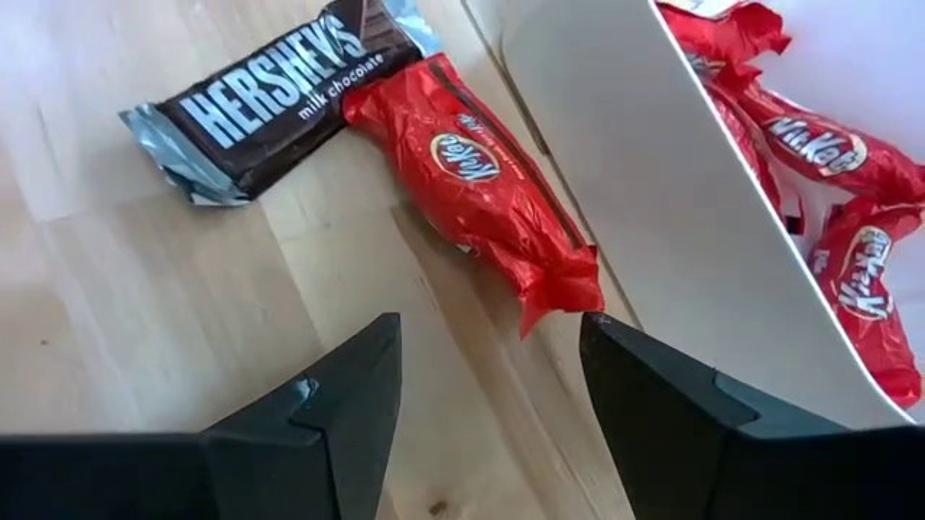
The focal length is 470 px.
Tell me the along-axis distance from the gripper's tips to the red wrapper located at (470, 175). Report lengths in cm. Just the number. 1.7
Would the gripper have to move left or right to meet the white bin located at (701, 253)? right
Is the red candy located at (720, 41) beyond where the jaws end up after a 20 cm advance along their pointing direction? Reply YES or NO. NO.
Left or right of the gripper: the red candy located at (720, 41)? right
Please give the horizontal and the vertical move that line up the jaws with the red wrapper located at (470, 175). Report lengths in cm. left 0.8, then up 3.4
How far must I push the gripper forward so the fingertips line up with the white bin? Report lengths in cm. Just the number. 1.5
